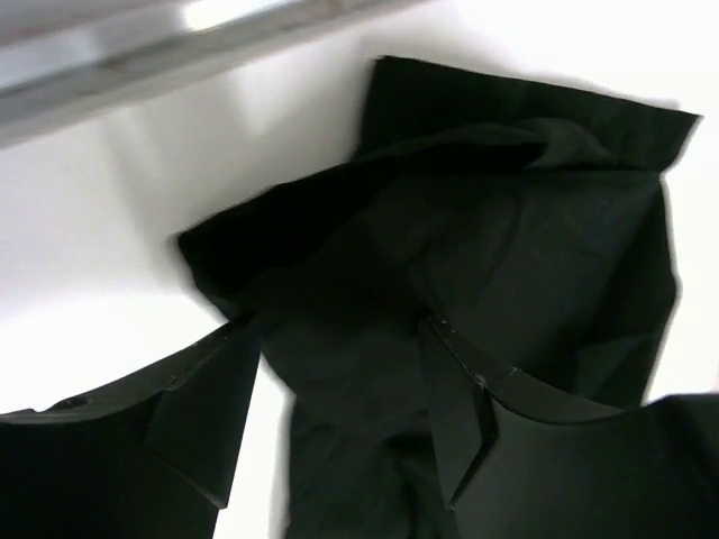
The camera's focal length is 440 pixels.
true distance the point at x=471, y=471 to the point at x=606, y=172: 0.167 m
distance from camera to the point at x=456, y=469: 0.095 m
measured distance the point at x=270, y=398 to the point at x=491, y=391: 0.141 m
